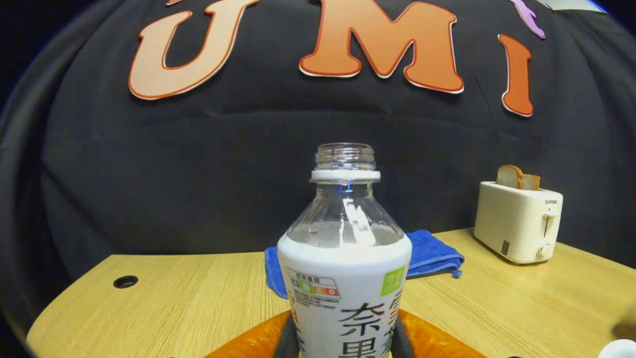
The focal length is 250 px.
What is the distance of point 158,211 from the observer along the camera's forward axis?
45.0 cm

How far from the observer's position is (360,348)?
90mm

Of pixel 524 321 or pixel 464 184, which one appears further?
pixel 464 184

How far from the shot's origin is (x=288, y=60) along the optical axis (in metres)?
0.43

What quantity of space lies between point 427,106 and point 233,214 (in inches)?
19.36

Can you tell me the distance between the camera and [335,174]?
0.335 ft

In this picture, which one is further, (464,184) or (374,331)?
(464,184)

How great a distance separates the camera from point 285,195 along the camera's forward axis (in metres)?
0.48

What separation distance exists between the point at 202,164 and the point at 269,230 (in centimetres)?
20.9

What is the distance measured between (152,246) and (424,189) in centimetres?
66.3

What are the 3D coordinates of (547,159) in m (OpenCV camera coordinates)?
(0.650, -0.101, 0.462)

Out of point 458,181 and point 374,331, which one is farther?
point 458,181

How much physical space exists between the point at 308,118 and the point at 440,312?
0.43 metres

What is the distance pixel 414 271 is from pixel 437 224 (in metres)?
0.26

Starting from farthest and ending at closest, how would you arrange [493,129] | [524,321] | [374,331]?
[493,129] → [524,321] → [374,331]

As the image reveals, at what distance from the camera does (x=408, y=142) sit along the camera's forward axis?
0.49 meters

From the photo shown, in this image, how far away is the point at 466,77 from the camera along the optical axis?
0.47 meters

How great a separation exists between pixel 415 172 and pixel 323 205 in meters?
0.46

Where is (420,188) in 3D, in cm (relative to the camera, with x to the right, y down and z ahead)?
(23.2, 2.0, 51.8)

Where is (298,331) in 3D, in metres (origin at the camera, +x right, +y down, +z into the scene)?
(-0.013, 0.092, 0.106)

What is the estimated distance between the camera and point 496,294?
250 mm

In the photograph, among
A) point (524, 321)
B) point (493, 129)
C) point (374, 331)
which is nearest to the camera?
point (374, 331)

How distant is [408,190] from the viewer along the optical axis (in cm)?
51.6
